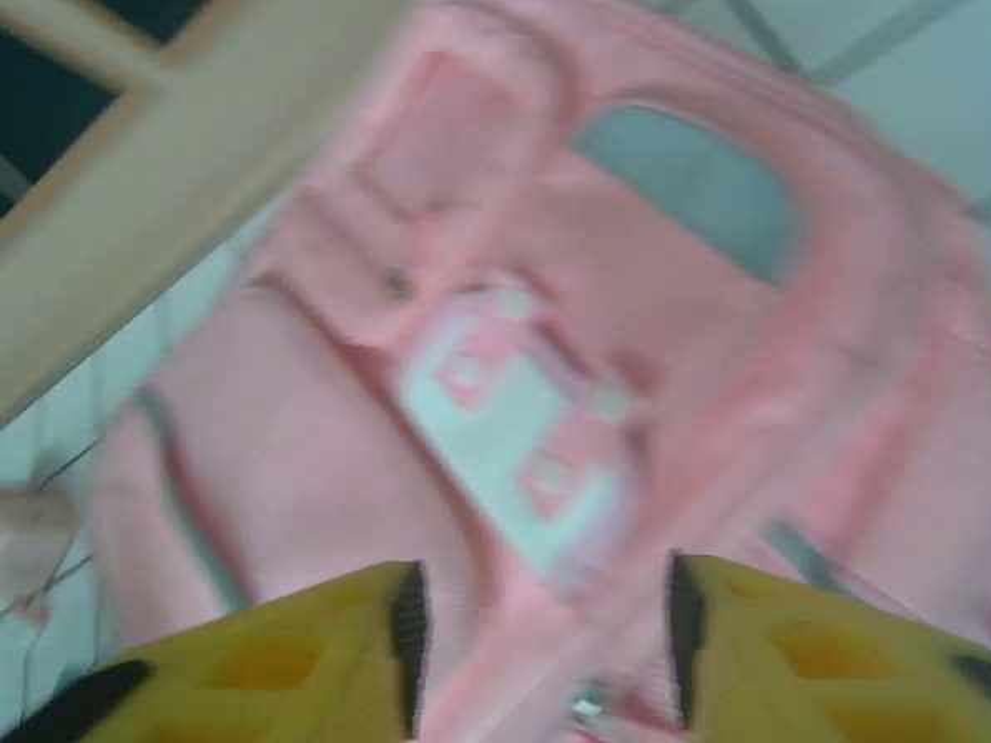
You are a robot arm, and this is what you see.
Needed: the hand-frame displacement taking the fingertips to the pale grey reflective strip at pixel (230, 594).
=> Left by 12.8 cm; down by 13.9 cm; forward by 12.9 cm.
